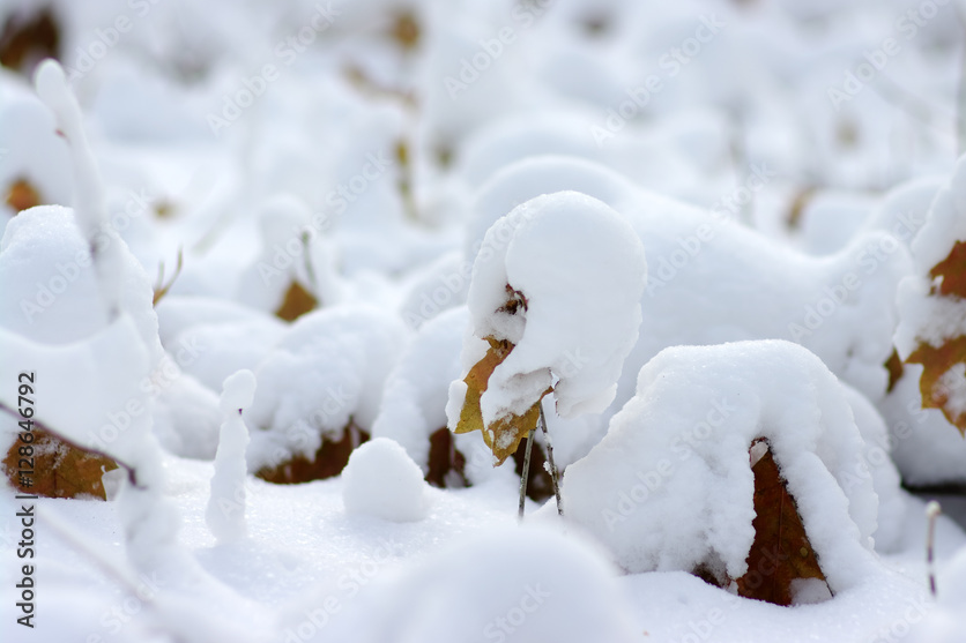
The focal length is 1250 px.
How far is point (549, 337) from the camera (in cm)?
52.7
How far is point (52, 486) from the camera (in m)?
0.581
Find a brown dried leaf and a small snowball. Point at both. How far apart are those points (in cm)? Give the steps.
Brown dried leaf: pixel (775, 537), depth: about 57.4 cm
Small snowball: pixel (384, 483), depth: about 59.0 cm
Offset in the image plane: about 18.4 cm
Depth offset = 59.0 - 57.4 = 1.6 cm
Distance = sqrt(offset in the image plane^2 + depth offset^2) = sqrt(18.4^2 + 1.6^2) = 18.5 cm
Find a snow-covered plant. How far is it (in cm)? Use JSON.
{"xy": [736, 475], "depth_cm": 57.1}
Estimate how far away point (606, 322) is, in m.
0.533
